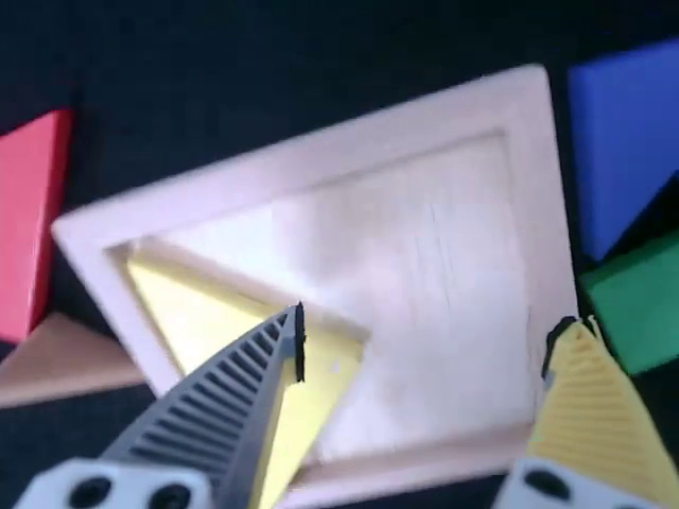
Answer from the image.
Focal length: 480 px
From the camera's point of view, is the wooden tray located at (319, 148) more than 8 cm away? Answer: yes
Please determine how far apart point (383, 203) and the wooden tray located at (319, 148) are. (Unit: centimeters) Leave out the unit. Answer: 2.2
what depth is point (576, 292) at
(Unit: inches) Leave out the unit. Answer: 5.1
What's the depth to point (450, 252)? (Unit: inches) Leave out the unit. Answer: 5.0
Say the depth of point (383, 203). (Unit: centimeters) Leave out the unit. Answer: 12.2
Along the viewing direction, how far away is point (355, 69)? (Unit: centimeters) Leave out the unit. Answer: 10.7
